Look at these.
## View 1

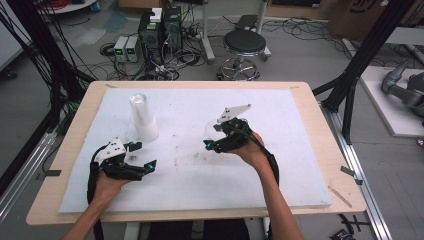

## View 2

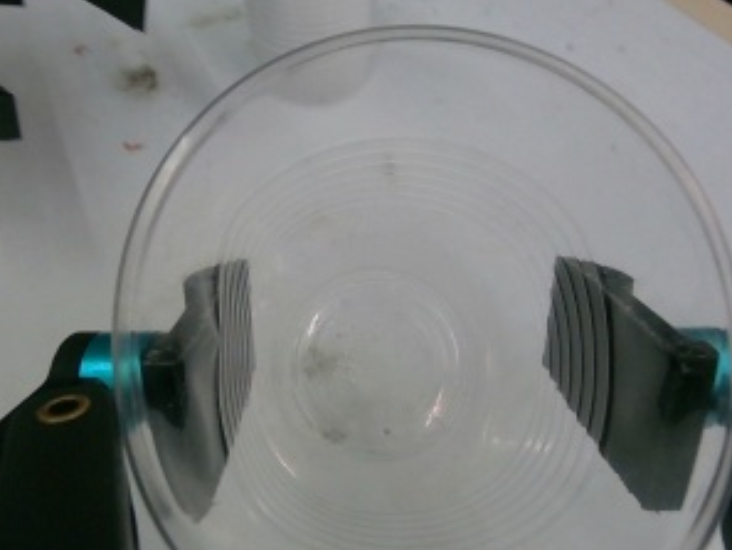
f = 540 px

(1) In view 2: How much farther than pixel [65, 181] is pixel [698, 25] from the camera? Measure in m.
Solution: 0.087m
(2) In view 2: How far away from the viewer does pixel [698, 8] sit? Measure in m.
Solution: 0.390m
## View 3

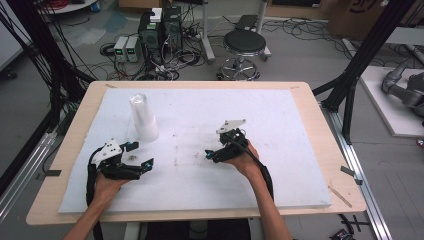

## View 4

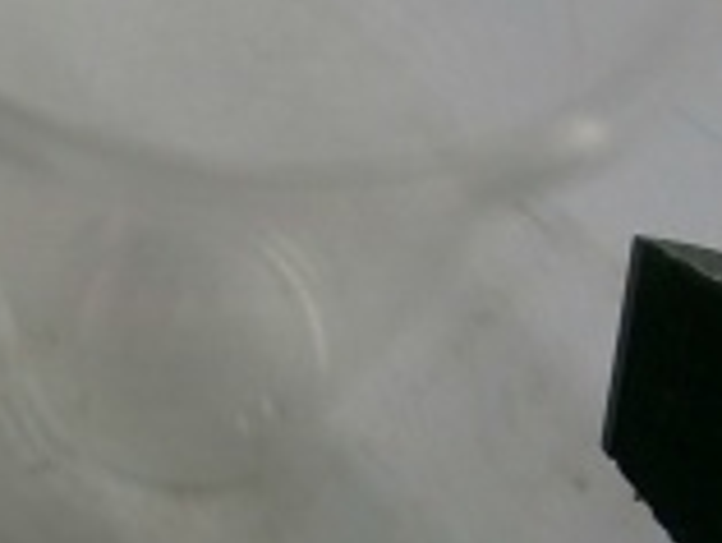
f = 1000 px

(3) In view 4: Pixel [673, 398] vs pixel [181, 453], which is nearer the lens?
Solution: pixel [673, 398]
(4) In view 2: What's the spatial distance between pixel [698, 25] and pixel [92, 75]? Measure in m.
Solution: 0.386m
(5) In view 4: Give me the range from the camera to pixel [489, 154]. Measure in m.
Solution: 0.182m
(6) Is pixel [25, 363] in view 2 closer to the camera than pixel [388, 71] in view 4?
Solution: no
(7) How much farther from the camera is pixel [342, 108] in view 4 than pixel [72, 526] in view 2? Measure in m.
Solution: 0.126m
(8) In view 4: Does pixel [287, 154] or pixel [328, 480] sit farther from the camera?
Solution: pixel [287, 154]
